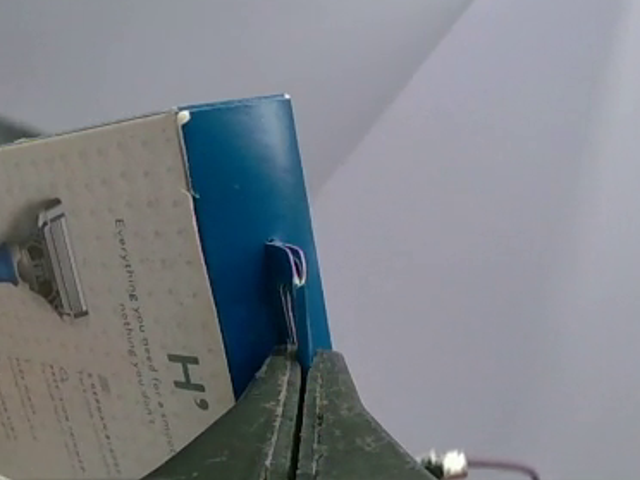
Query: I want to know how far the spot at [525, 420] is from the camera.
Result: 83.2 cm
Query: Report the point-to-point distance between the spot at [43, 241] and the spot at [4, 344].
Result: 4.3 cm
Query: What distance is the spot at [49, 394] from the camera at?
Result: 18.5 cm
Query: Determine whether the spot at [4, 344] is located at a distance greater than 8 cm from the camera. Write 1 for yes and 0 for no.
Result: 1
